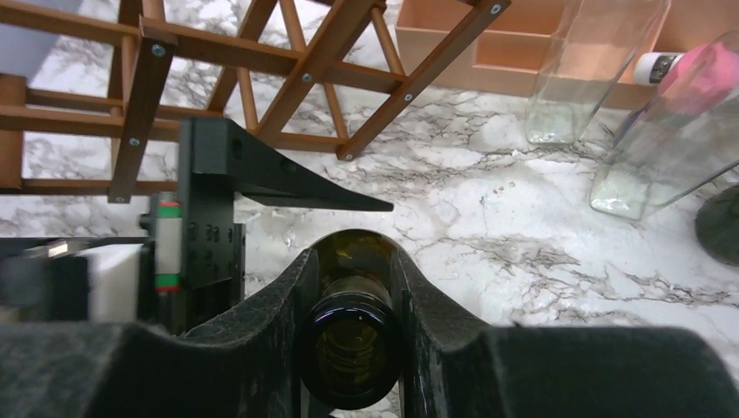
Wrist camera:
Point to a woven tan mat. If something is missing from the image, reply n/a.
n/a
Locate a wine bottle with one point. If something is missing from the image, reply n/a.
(350, 348)
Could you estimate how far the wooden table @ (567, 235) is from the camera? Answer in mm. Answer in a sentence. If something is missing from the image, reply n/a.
n/a
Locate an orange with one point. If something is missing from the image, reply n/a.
n/a
